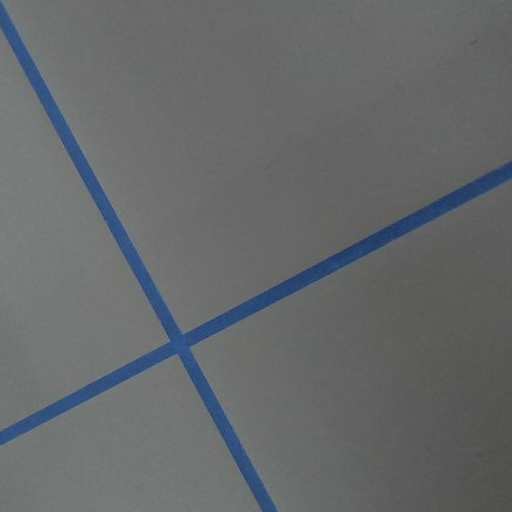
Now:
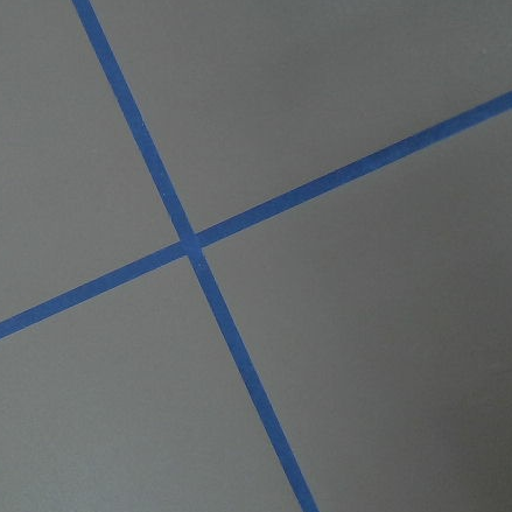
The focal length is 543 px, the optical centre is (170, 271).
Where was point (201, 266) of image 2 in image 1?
[190, 363]
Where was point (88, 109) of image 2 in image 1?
[83, 233]
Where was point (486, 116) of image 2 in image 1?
[444, 210]
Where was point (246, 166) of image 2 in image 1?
[222, 272]
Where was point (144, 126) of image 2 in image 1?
[130, 244]
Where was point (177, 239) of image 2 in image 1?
[168, 340]
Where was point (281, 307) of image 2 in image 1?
[265, 397]
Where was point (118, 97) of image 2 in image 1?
[107, 221]
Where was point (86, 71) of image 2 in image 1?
[80, 202]
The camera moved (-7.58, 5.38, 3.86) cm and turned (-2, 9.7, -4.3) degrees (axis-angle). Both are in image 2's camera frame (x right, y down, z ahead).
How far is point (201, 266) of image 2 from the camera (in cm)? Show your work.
Same point in image 1: (190, 363)
Lens distortion: small
Without the rotation = (190, 363) rotated by (2, -9.7, 4.3) degrees = (92, 342)
Shift in x = 92 - 201 = -109 px
Pixels from centre = 92 - 170 = -78 px
Depth = (focal length · move right - pixels from centre · move ahead) / shift = (543 · (-7.58) - (-78) · 3.86) / (-109) = (-4115.94 - (-301.08)) / (-109) = -3814.86 / (-109) = 35.0 cm
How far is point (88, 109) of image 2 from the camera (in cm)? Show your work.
Same point in image 1: (83, 233)
Lens distortion: small
Without the rotation = (83, 233) rotated by (2, -9.7, 4.3) degrees = (-11, 202)
Shift in x = -11 - 88 = -99 px
Pixels from centre = -11 - 170 = -181 px
Depth = (focal length · move right - pixels from centre · move ahead) / shift = (543 · (-7.58) - (-181) · 3.86) / (-99) = (-4115.94 - (-698.66)) / (-99) = -3417.28 / (-99) = 34.5 cm
